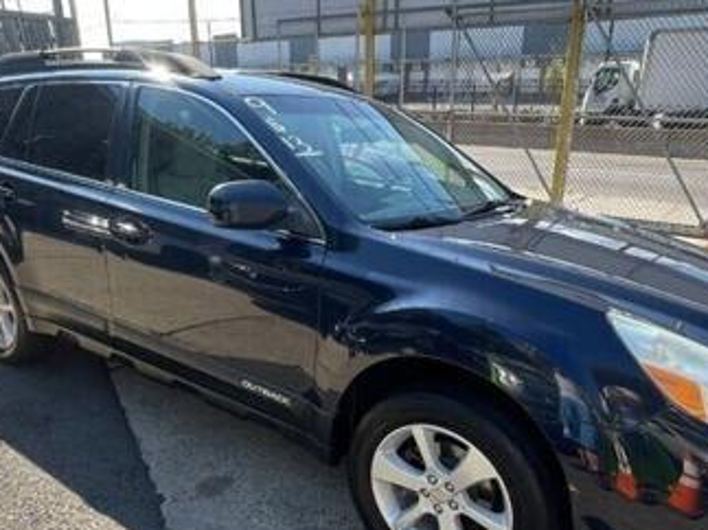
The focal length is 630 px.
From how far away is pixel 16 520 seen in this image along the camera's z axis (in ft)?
7.96

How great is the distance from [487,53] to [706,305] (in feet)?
27.6

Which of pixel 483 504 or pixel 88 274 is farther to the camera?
pixel 88 274

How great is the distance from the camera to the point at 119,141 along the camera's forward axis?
116 inches

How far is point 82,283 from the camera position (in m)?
3.13

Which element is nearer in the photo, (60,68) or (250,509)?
(250,509)

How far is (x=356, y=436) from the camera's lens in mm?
2244

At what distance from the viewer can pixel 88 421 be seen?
10.5 ft

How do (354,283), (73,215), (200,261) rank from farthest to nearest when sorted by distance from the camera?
(73,215), (200,261), (354,283)

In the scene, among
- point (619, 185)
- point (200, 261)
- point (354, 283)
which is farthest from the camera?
point (619, 185)

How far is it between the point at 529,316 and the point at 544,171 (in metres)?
12.3

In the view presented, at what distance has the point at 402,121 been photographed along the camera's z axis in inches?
135

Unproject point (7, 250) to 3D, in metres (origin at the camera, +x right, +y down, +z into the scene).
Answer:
(-1.92, -0.07, 3.50)

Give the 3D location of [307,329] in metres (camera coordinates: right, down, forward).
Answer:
(-0.17, 0.25, 2.30)

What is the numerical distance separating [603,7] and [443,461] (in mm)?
6158

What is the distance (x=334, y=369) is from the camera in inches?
88.3

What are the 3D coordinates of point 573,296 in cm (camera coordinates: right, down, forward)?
(66, 10, 190)

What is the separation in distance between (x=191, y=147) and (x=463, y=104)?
1757 centimetres

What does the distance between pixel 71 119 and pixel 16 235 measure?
73 centimetres

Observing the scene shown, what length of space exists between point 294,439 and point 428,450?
0.63 metres

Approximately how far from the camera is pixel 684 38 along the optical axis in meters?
13.4

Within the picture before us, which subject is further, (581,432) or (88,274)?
(88,274)

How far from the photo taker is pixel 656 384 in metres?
1.70
